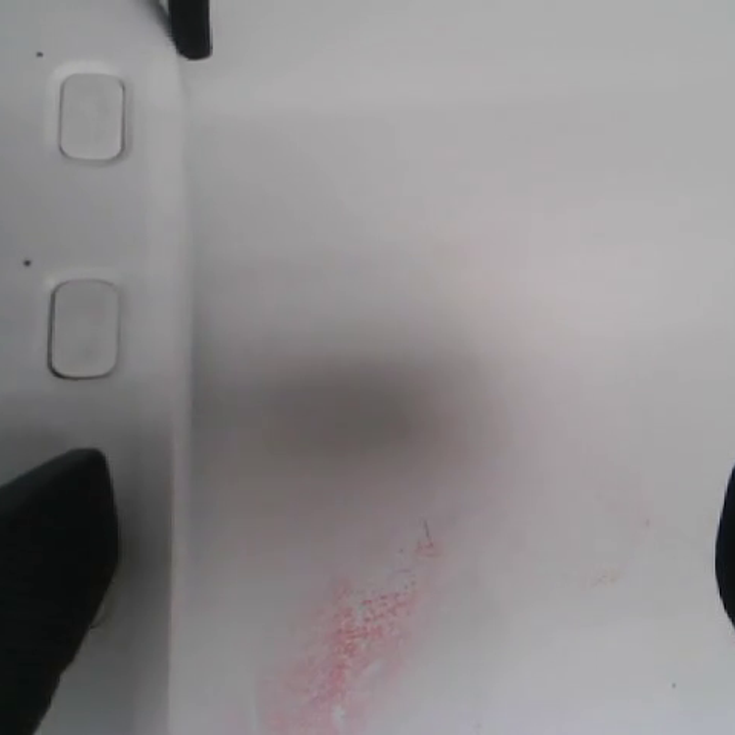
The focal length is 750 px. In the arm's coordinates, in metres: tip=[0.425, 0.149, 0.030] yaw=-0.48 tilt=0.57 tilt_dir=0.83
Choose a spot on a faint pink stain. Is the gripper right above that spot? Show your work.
Faint pink stain: pixel (363, 628)
Spot straight below the gripper: (374, 529)
Offset right in the picture ≈ -0.002 m
Offset up in the picture ≈ -0.020 m
Picture right, in the arm's axes = (cos(yaw), sin(yaw)) = (cos(-0.48), sin(-0.48)) = (0.887, -0.462)
Picture up, in the arm's axes = (-sin(yaw), cos(yaw)) = (0.462, 0.887)
Move = offset right × picture right + offset up × picture up = -0.002 × (0.887, -0.462) + (-0.020) × (0.462, 0.887) = (-0.011, -0.017) m
Goal = tip + move = (0.425, 0.149) + (-0.011, -0.017) = (0.414, 0.132) m
Distance to move = √((-0.011)² + (-0.017)²) = 0.02025 m
Lined up (within 0.02 m)? 0.02025 ≥ 0.02, so no
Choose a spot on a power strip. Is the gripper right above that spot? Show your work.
Power strip: pixel (11, 213)
Spot straight below the gripper: (374, 529)
Offset right in the picture ≈ -0.072 m
Offset up in the picture ≈ 0.057 m
Picture right, in the arm's axes = (cos(yaw), sin(yaw)) = (cos(-0.48), sin(-0.48)) = (0.887, -0.462)
Picture up, in the arm's axes = (-sin(yaw), cos(yaw)) = (0.462, 0.887)
Move = offset right × picture right + offset up × picture up = -0.072 × (0.887, -0.462) + 0.057 × (0.462, 0.887) = (-0.038, 0.084) m
Goal = tip + move = (0.425, 0.149) + (-0.038, 0.084) = (0.387, 0.233) m
Distance to move = √((-0.038)² + 0.084²) = 0.092 m
Lined up (within 0.02 m)? 0.092 ≥ 0.02, so no
